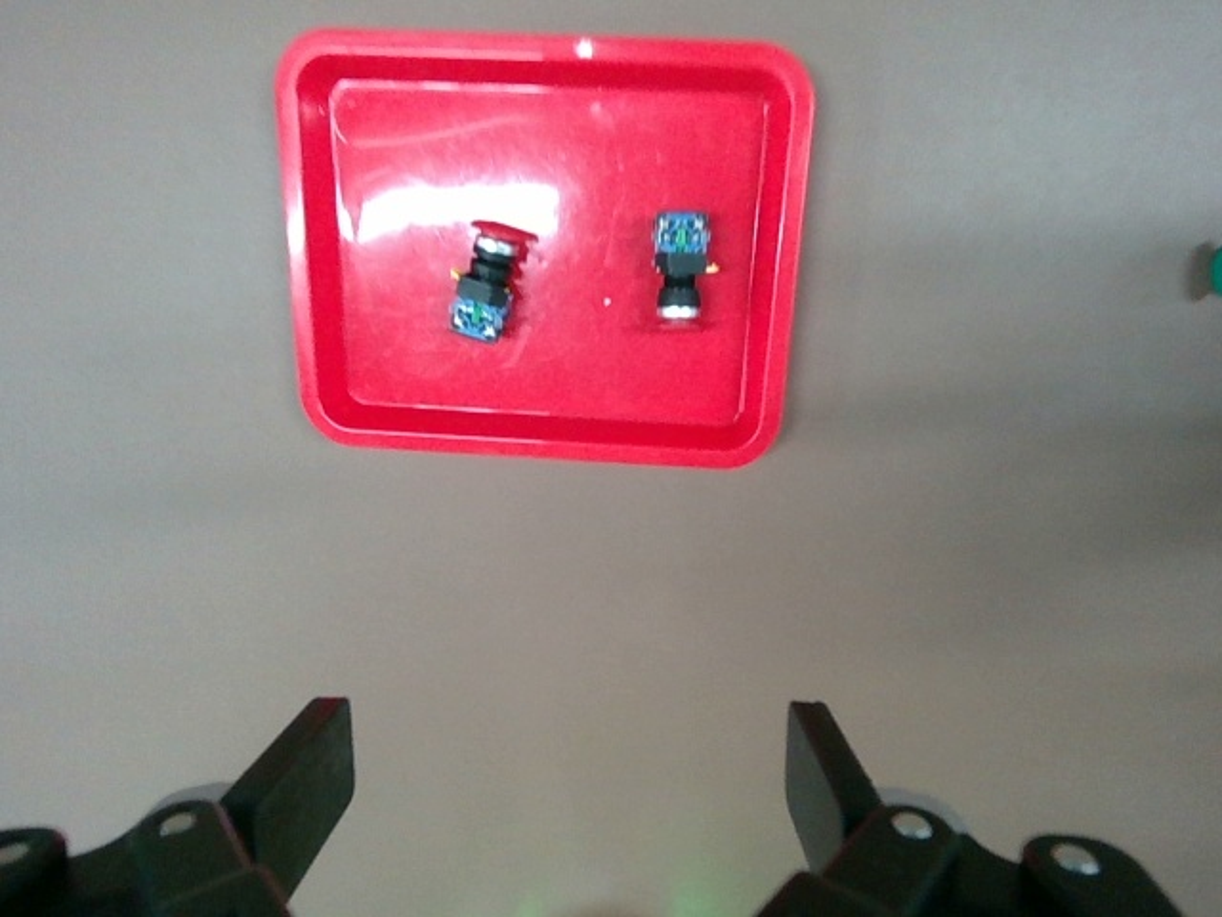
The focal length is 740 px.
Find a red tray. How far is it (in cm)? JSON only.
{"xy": [417, 134], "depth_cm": 48.6}
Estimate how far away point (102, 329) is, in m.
0.537
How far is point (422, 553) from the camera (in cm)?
57.8
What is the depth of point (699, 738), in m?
0.615
